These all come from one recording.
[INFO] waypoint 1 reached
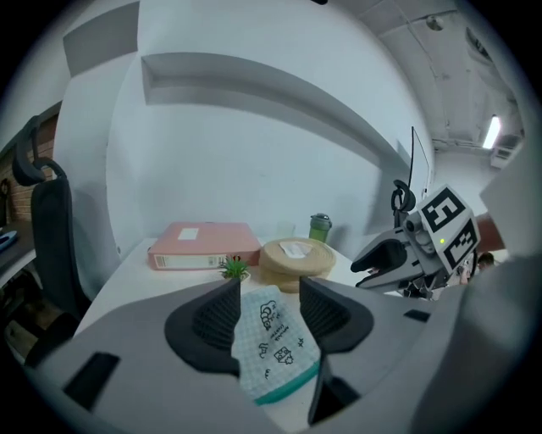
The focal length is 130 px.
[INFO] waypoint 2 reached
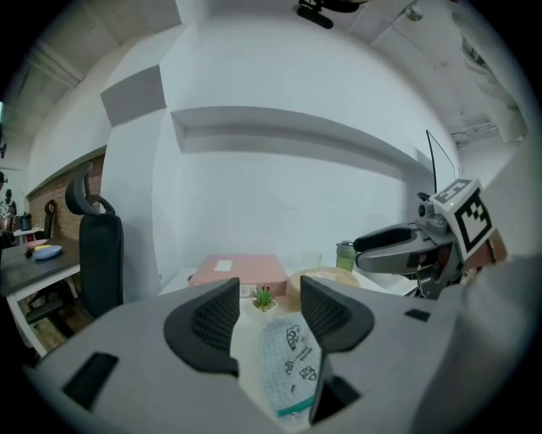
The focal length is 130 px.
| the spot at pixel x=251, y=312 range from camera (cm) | 29.5 |
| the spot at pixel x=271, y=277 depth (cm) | 40.0 |
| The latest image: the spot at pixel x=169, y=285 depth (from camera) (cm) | 37.3 |
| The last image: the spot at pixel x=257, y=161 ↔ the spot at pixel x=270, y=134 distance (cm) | 17.9 |
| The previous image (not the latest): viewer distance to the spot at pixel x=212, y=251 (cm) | 32.4 |
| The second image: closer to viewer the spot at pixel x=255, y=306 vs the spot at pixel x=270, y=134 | spot at pixel x=255, y=306 |
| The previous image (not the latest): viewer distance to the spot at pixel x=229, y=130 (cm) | 50.1 |
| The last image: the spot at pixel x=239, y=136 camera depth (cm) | 62.1 |
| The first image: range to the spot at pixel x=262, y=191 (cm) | 63.6 |
